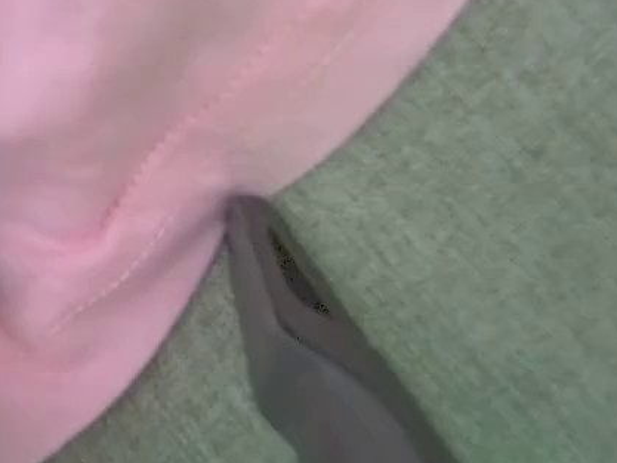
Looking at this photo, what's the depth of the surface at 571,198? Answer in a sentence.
It's about 104 mm away.

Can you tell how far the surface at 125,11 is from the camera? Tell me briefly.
82 mm, roughly.

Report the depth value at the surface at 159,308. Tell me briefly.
Maybe 96 mm.

